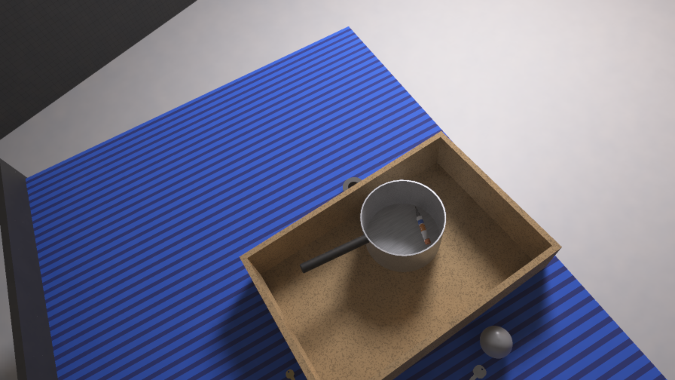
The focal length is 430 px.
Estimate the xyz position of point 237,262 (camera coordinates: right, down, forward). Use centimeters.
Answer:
(-26.3, 19.2, 113.8)

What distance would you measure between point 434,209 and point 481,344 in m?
0.331

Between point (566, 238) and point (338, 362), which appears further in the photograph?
point (566, 238)

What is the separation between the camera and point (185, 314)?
42.67 inches

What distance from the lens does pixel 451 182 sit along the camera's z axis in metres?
1.177

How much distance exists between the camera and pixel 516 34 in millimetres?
2537

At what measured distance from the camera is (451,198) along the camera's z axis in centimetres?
115.3

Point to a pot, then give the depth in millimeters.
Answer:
[395,228], 1126 millimeters

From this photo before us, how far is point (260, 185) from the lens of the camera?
1253 mm

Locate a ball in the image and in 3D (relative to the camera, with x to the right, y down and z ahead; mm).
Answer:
(496, 341), at (332, 317, 903)

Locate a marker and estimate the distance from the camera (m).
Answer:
(423, 228), 1.101 m

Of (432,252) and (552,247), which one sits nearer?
(552,247)

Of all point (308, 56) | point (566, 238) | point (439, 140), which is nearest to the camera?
point (439, 140)

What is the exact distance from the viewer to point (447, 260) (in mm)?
1069

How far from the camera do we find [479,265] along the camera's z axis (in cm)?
105.3

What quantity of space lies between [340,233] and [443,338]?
1.207 ft

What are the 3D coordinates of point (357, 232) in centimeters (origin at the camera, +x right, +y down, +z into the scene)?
(5.3, 11.2, 113.7)

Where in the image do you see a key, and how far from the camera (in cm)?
[478, 372], 93.4 cm

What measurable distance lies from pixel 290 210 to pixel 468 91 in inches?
61.43

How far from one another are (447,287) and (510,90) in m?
1.649

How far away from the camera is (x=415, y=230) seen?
1115 mm
